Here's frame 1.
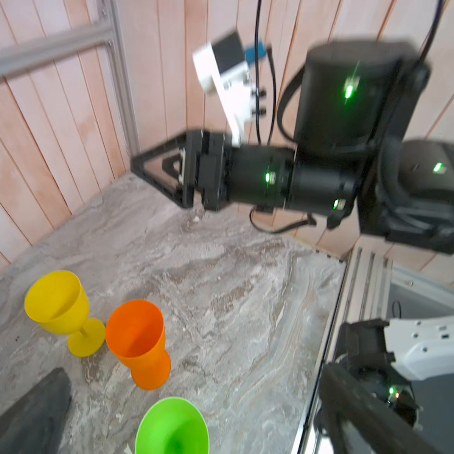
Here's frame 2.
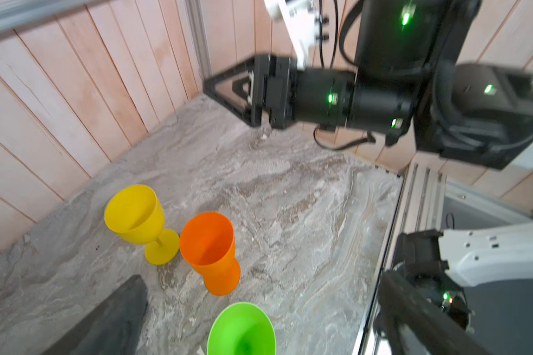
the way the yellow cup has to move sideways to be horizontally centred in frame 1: right.
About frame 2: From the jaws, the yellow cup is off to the left as seen in the photo.
